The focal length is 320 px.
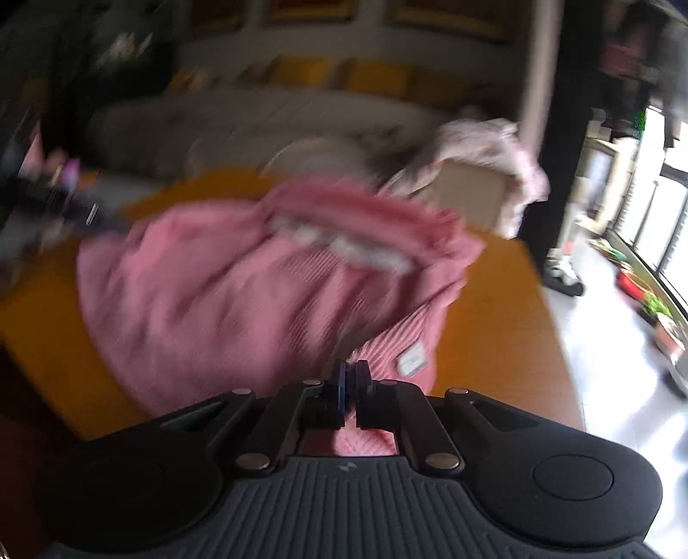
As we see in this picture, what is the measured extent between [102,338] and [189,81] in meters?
2.527

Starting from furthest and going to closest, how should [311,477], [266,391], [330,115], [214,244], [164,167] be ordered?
[330,115]
[164,167]
[214,244]
[266,391]
[311,477]

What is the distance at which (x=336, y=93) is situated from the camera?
1583mm

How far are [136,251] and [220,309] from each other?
12.6cm

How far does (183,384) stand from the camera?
0.572ft

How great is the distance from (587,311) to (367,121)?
167.8cm

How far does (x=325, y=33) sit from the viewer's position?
5.037ft

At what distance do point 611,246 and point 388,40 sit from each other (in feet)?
10.400

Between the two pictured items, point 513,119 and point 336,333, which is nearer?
point 336,333

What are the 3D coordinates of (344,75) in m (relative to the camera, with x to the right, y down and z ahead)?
(-0.026, -1.323, 1.629)

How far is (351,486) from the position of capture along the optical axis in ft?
0.171

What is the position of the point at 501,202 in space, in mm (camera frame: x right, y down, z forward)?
(484, -286, 904)

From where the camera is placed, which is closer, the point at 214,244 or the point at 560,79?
the point at 214,244

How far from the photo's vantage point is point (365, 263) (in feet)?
1.010

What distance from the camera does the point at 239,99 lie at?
1757 millimetres

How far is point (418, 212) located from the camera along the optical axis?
1.228 ft

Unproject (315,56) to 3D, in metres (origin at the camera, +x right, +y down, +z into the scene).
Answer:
(-0.215, -1.511, 1.632)

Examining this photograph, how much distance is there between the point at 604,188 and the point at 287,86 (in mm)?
3714

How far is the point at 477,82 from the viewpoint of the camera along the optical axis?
1348 mm

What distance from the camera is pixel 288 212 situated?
1.227 feet

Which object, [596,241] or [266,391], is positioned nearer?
[266,391]

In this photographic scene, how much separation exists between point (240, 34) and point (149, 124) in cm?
94.5

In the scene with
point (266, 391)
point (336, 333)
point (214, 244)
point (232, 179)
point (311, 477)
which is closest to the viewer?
point (311, 477)
